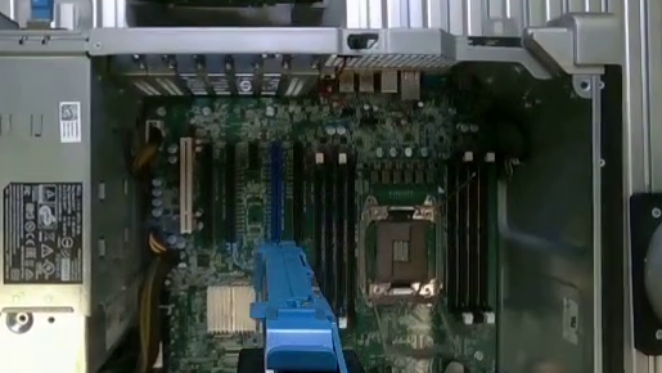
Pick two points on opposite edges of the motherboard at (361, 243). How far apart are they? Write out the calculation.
Real size: about 31.7 cm
Endpoints: (150, 248), (495, 241)
Apparent size = sqrt((495 - 150)^2 + (248 - 241)^2) = 345 px
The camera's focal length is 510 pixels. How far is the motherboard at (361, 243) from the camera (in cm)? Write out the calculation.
Distance from the camera = focal length * real size / apparent size = 510 * 31.7 / 345 = 46.9 cm
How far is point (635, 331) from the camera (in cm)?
49.5
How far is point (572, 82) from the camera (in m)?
0.325
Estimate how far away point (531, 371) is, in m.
0.419
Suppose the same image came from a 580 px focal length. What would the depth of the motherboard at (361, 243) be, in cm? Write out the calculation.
Distance from the camera = focal length * real size / apparent size = 580 * 31.7 / 345 = 53.3 cm
